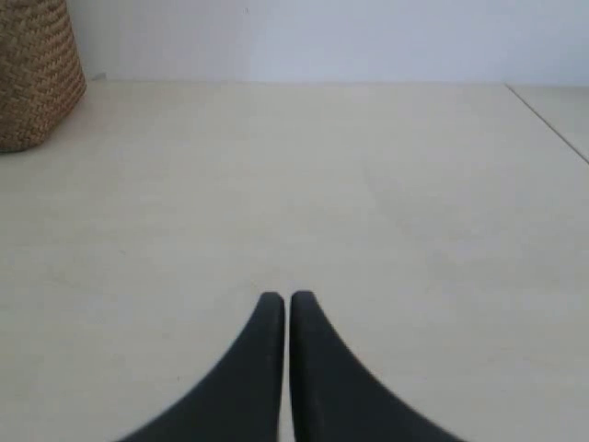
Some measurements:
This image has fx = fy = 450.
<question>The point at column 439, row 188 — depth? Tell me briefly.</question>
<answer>About 45.7 centimeters.</answer>
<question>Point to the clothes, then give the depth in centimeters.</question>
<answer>I don't see the clothes anywhere in the frame.</answer>
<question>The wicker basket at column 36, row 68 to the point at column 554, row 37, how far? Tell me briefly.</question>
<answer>Straight line: 66.3 centimeters.</answer>
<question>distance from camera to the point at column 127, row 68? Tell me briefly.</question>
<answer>63.6 centimeters.</answer>
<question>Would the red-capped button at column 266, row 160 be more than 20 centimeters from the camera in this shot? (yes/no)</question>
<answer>I can't see the red-capped button here.</answer>
